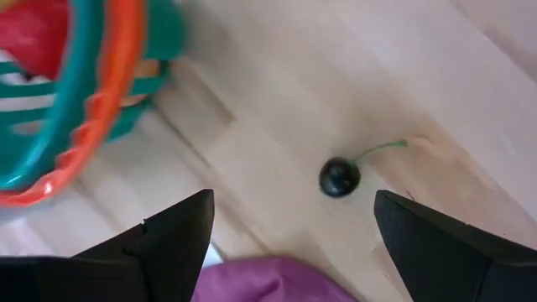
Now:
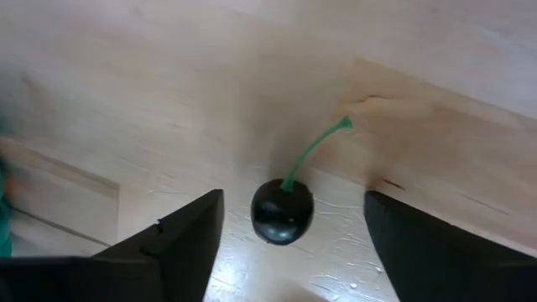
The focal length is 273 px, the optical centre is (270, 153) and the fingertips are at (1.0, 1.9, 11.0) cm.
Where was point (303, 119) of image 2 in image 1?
[379, 131]
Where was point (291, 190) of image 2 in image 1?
[352, 166]
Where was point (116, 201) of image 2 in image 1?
[225, 126]
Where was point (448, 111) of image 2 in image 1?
[461, 166]
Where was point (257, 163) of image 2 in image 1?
[338, 144]
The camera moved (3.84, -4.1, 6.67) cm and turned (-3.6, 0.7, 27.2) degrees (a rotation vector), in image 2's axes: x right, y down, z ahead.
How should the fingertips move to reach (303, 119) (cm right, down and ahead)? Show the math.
In image 1: (379, 131)
Lens distortion: small
Corrected for the turn = (379, 131) rotated by (3.6, -0.7, -27.2) degrees = (350, 67)
Shift in y = 67 − 119 = -52 px
Pixels from centre = 67 − 153 = -86 px
Depth = (focal length × move down − pixels from centre × move ahead) / shift = (273 × (-4.1) − (-86) × 6.67) / (-52) = (-1119.3 − (-573.62)) / (-52) = -545.68 / (-52) = 10.5 cm
Right of the camera = (x − centre x) × depth / focal length = (303 − 270) × 10.5 / 273 = 1.3 cm
Down from the camera = (y − centre y) × depth / focal length = (119 − 153) × 10.5 / 273 = -1.3 cm
Offset = (right, down, depth) − fingertips = (1.3, -1.3, 10.5) − (1.0, 1.9, 11.0) = (0.3, -3.2, -0.5) cm
If I closed now, would that point be between the fingertips? no
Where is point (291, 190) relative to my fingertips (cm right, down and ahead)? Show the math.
In image 1: (352, 166)
Lens distortion: small
Corrected for the turn = (352, 166) rotated by (3.6, -0.7, -27.2) degrees = (342, 111)
Shift in y = 111 − 190 = -79 px
Pixels from centre = 111 − 153 = -42 px
Depth = (focal length × move down − pixels from centre × move ahead) / shift = (273 × (-4.1) − (-42) × 6.67) / (-79) = (-1119.3 − (-280.14)) / (-79) = -839.16 / (-79) = 10.6 cm
Right of the camera = (x − centre x) × depth / focal length = (291 − 270) × 10.6 / 273 = 0.8 cm
Down from the camera = (y − centre y) × depth / focal length = (190 − 153) × 10.6 / 273 = 1.4 cm
Offset = (right, down, depth) − fingertips = (0.8, 1.4, 10.6) − (1.0, 1.9, 11.0) = (-0.2, -0.5, -0.4) cm
If I closed now, would that point be between the fingertips? yes
